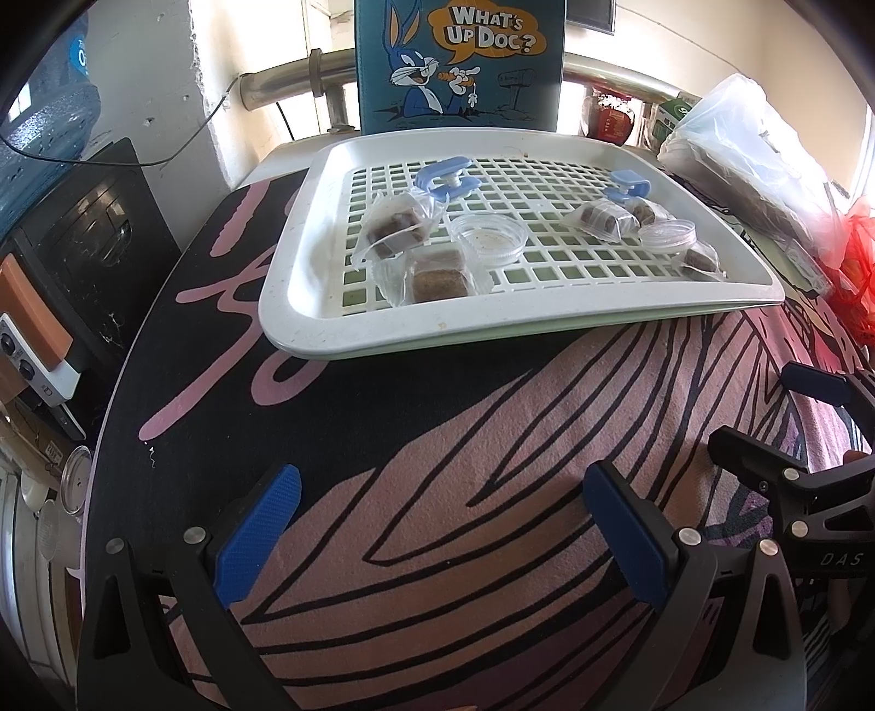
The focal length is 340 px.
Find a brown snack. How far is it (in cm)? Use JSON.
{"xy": [436, 285], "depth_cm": 13.1}
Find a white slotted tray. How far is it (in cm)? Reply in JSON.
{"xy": [320, 307], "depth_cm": 14.3}
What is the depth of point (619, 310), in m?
0.111
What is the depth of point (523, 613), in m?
0.084
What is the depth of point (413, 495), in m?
0.110
